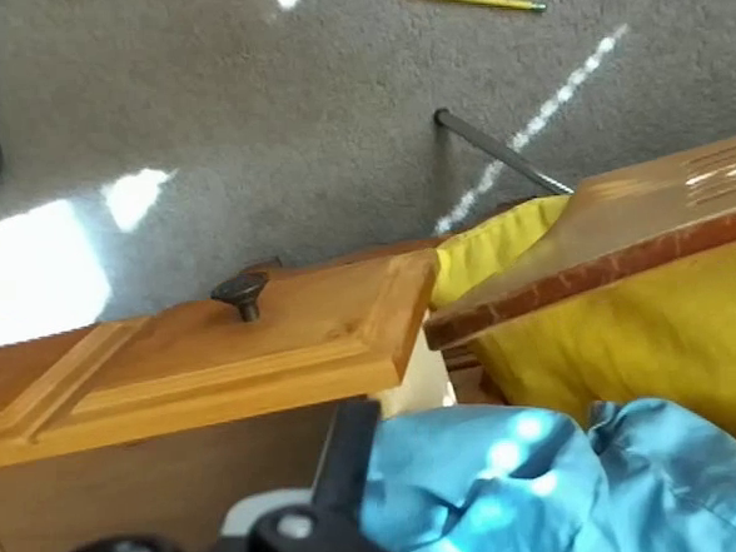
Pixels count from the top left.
the point at [655, 254] z-depth: 26 centimetres
closer to viewer the point at [642, 61] vs the point at [611, 269]: The point at [611, 269]
the point at [642, 61] → the point at [655, 254] length: 81 centimetres
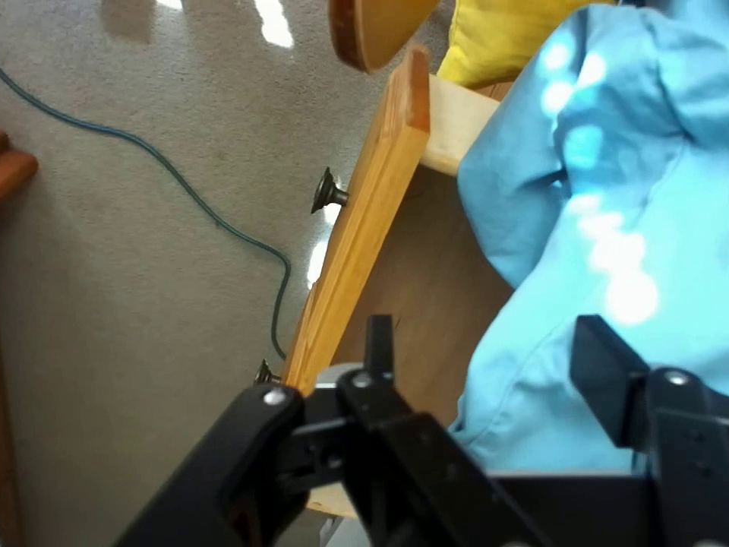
the point at [362, 156] z-depth: 35 centimetres
closer to viewer the point at [173, 166] vs the point at [547, 281]: The point at [547, 281]
the point at [84, 420] → the point at [102, 113] length: 95 centimetres
